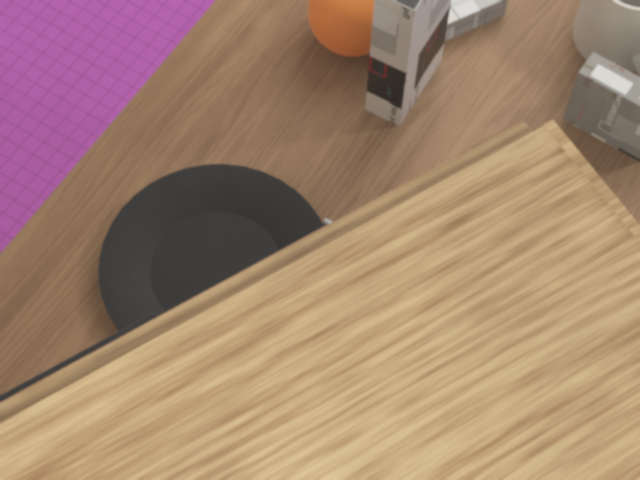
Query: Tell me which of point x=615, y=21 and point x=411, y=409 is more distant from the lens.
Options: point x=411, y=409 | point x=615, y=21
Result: point x=615, y=21
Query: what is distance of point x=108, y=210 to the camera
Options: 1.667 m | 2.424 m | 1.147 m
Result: 1.147 m
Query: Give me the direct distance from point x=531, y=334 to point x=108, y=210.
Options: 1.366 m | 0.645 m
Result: 0.645 m
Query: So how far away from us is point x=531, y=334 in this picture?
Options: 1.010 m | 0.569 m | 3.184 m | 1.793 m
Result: 0.569 m
